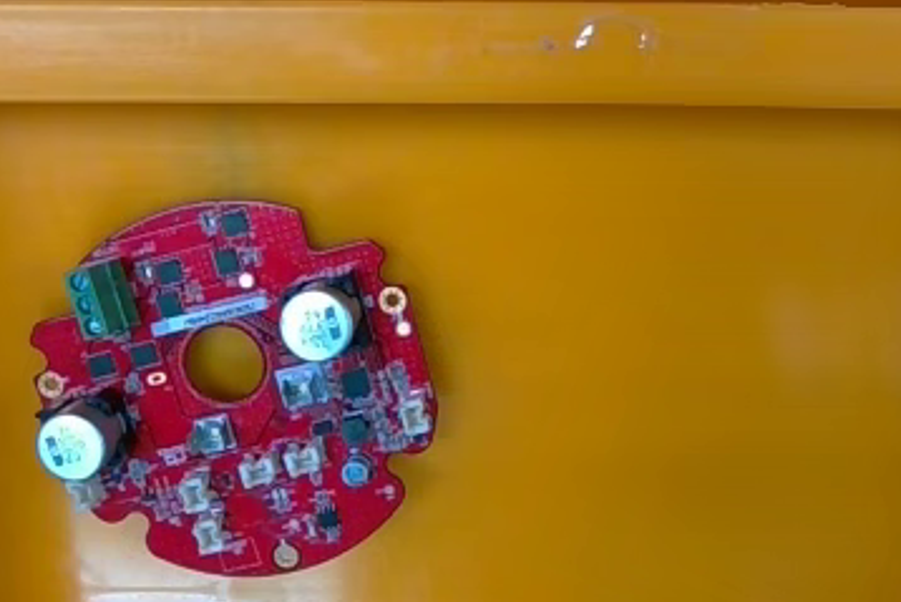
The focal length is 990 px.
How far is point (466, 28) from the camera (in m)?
0.15
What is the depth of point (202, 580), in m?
0.27
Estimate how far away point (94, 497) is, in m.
0.23
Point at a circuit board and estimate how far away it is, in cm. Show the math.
Position in the image: (230, 389)
Opposite edges: (40, 402), (429, 376)
Apparent size = √((429 − 40)² + (402 − 376)²) = 390 px
Real size ≈ 9.2 cm
Depth = focal length × real size ÷ apparent size = 990 × 9.2 ÷ 390 = 23.4 cm
